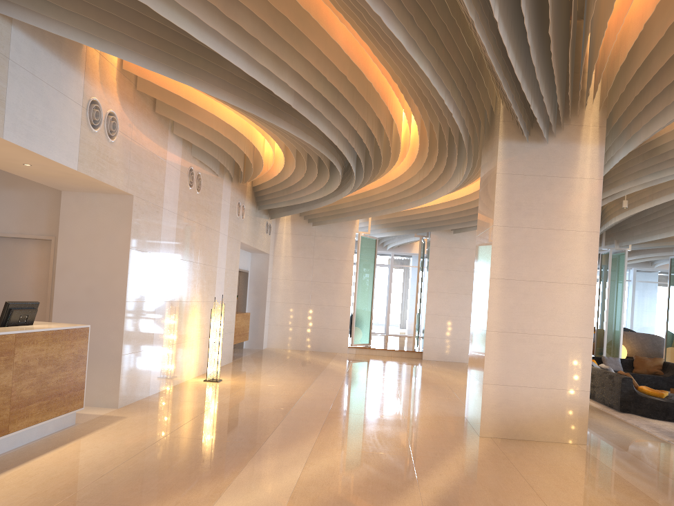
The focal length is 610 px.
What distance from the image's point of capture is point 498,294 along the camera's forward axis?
7.18 m

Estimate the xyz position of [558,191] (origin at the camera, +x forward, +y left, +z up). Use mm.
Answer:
(7229, -2619, 730)

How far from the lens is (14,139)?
518cm

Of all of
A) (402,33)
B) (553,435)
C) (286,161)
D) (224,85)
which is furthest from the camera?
(286,161)

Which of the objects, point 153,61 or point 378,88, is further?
point 378,88

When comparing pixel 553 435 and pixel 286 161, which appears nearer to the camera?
pixel 553 435

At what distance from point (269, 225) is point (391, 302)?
358 inches

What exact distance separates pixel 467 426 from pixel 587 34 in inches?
185

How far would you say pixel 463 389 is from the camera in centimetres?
1111

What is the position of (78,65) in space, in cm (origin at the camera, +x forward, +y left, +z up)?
(616, 251, 182)

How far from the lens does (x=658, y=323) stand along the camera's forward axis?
23621 millimetres

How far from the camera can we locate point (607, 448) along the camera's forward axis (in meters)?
6.86

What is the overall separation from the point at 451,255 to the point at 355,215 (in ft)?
10.8

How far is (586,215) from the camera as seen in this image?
7.18 metres

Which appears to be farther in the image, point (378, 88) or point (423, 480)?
point (378, 88)

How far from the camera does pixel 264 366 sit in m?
12.7

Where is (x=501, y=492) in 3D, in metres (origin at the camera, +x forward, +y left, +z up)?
(4.93, -1.36, -1.98)

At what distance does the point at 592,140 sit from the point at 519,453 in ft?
12.2

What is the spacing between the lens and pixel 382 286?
2449cm

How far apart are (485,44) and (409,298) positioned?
788 inches

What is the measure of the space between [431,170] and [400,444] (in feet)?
19.2

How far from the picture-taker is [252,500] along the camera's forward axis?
4384 millimetres

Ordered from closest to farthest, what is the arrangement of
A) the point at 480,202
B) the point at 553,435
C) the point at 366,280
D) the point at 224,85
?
the point at 224,85 → the point at 553,435 → the point at 480,202 → the point at 366,280
